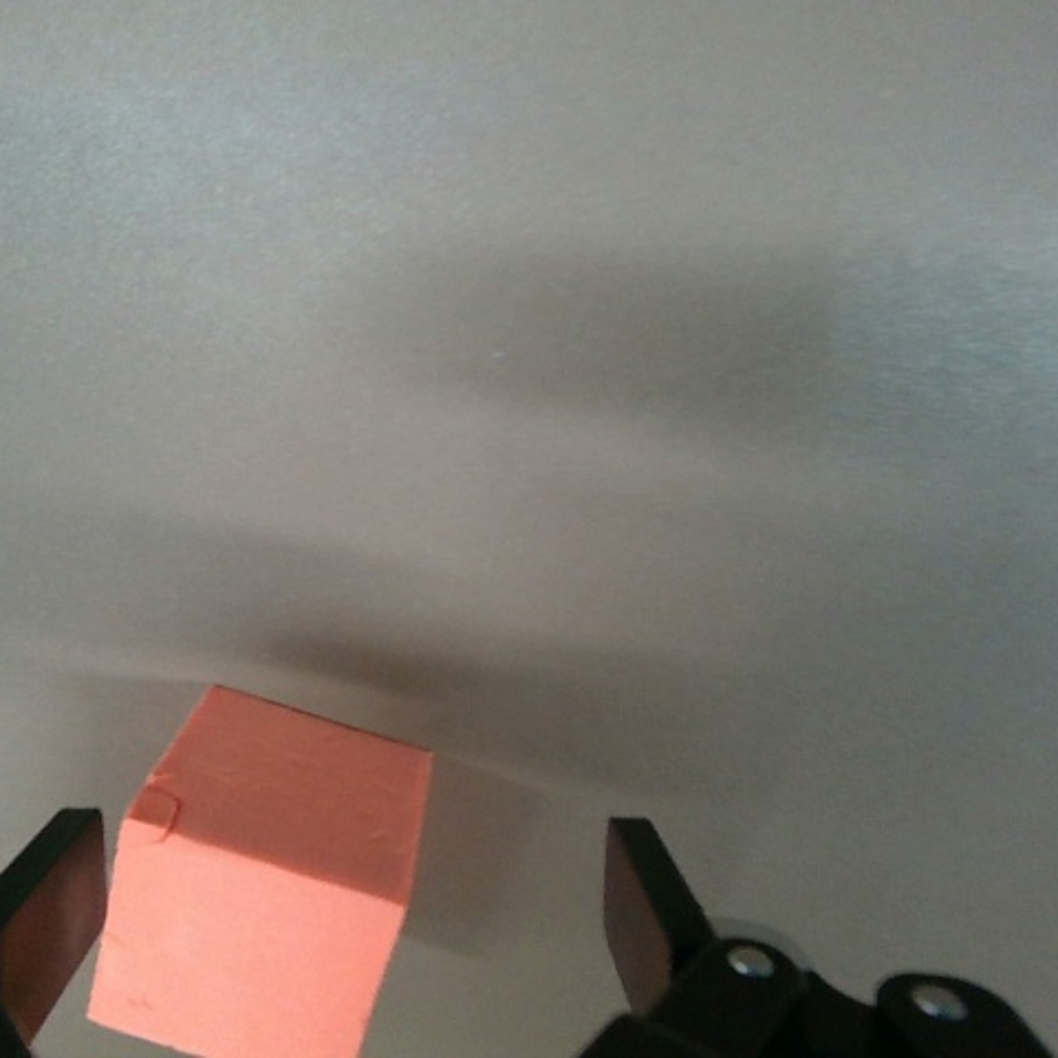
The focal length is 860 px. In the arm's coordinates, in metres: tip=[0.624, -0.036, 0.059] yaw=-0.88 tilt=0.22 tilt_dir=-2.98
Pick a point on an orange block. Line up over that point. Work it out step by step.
Orange block: pixel (267, 836)
Going straight down, the gripper lands at: (398, 706)
Gap right in the image ≈ -0.023 m
Gap up in the image ≈ -0.007 m
Image right, in the arm's axes = (cos(yaw), sin(yaw)) = (cos(-0.88), sin(-0.88)) = (0.637, -0.771)
Image up, in the arm's axes = (-sin(yaw), cos(yaw)) = (0.771, 0.637)
Move = gap right × image right + gap up × image up = -0.023 × (0.637, -0.771) + (-0.007) × (0.771, 0.637) = (-0.020, 0.013) m
Target = tip + move = (0.624, -0.036) + (-0.020, 0.013) = (0.604, -0.023) m
Distance to move = √((-0.020)² + 0.013²) = 0.024 m
Lined up to begin with (within 0.02 m)? 0.024 ≥ 0.02, so no
